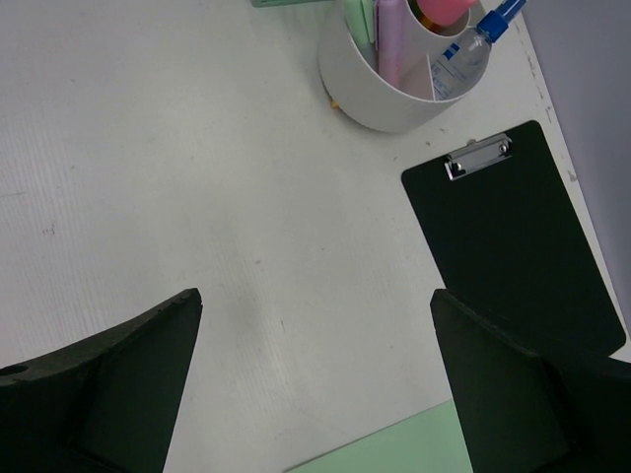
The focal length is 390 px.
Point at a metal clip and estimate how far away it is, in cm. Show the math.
Location: (480, 155)
Edge pixels: (473, 143), (483, 168)
Apparent size = √((483 - 473)² + (168 - 143)²) = 27 px
Actual size ≈ 3.1 cm
Depth = focal length · actual size / apparent size = 390 · 3.1 / 27 = 44.8 cm
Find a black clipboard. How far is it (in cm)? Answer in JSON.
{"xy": [491, 202], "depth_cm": 44.8}
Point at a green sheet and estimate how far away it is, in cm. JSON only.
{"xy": [426, 442], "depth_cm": 38.7}
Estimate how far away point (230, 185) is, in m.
0.36
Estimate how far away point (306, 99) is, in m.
0.39
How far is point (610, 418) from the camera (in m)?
0.06
